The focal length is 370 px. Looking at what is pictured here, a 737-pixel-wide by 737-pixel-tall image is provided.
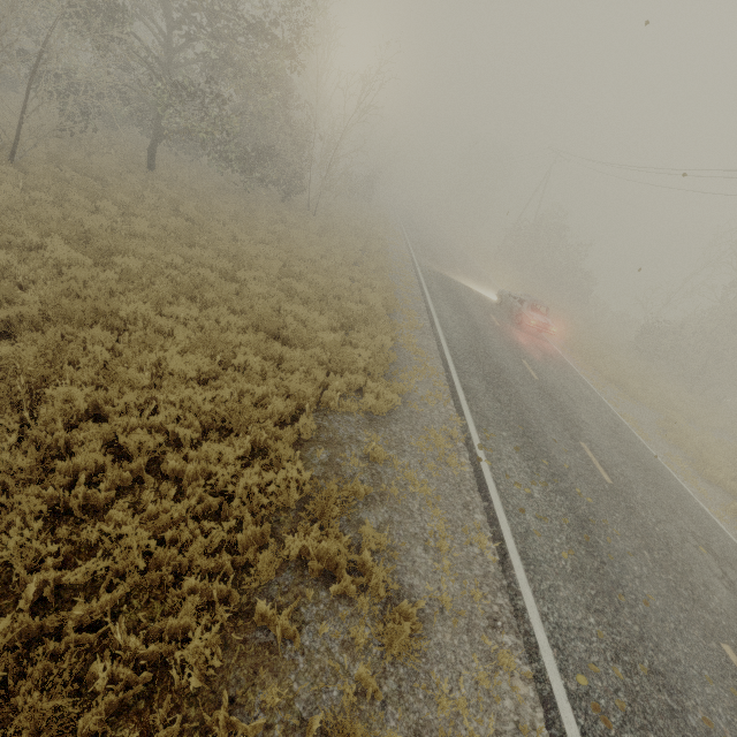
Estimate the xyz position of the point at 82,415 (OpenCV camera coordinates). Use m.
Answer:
(-4.29, 0.70, 5.52)

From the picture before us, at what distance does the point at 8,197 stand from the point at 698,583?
17.9m

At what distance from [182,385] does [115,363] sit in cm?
148

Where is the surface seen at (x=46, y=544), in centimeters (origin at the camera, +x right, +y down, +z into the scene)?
(-356, 194, 408)

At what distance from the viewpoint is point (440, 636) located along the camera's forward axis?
472 centimetres

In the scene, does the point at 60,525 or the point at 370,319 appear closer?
the point at 60,525

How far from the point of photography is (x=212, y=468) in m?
5.32

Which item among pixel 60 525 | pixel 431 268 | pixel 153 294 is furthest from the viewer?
pixel 431 268

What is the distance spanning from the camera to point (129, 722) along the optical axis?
3.27 m

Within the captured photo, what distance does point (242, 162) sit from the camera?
1845 centimetres

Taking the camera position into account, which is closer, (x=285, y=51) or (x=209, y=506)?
(x=209, y=506)

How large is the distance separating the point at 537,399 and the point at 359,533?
8.56 metres

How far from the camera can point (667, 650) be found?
18.2 feet

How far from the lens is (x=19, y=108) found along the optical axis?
1784 centimetres

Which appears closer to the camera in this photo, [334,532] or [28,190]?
[334,532]

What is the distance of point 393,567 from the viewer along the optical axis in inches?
192

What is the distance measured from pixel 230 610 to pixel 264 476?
63.3 inches

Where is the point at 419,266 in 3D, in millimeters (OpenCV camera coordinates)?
(3220, -6404, 23156)

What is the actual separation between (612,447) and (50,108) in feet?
64.1

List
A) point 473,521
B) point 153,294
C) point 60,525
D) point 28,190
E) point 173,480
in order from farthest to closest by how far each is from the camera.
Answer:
point 28,190 > point 153,294 > point 473,521 > point 173,480 > point 60,525

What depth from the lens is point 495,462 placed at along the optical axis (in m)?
8.16

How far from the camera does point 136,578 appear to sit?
3928 mm
